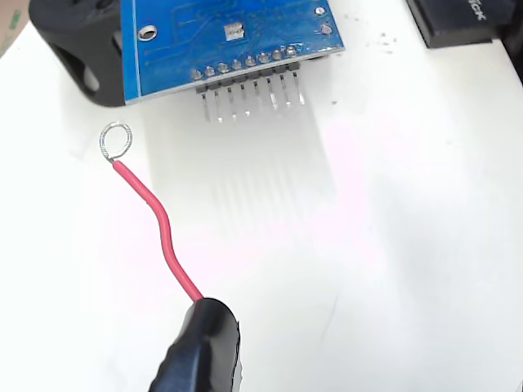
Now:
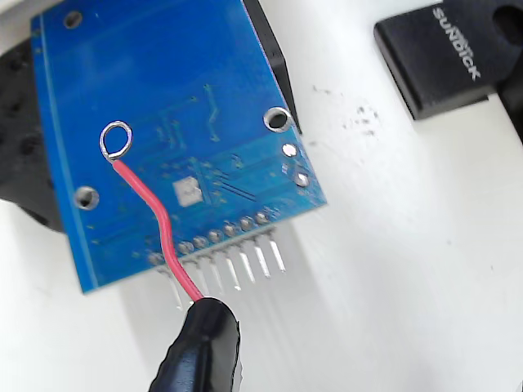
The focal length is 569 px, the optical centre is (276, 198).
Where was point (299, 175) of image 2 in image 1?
[325, 27]
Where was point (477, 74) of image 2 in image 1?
[483, 17]
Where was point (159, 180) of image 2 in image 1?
[212, 23]
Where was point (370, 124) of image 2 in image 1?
[389, 46]
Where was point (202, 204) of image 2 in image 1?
[243, 40]
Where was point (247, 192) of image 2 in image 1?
[281, 34]
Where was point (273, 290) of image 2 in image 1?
[288, 166]
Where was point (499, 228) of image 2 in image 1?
[495, 142]
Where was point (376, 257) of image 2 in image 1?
[383, 149]
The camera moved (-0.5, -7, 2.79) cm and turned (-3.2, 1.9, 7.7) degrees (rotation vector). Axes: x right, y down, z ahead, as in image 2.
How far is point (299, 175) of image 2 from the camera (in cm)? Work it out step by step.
In image 1: (325, 27)
Lens distortion: too large to triangulate
Estimated depth ~ 17.0 cm
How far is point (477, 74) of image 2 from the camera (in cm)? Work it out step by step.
In image 1: (483, 17)
Lens distortion: too large to triangulate
Estimated depth ~ 24.2 cm
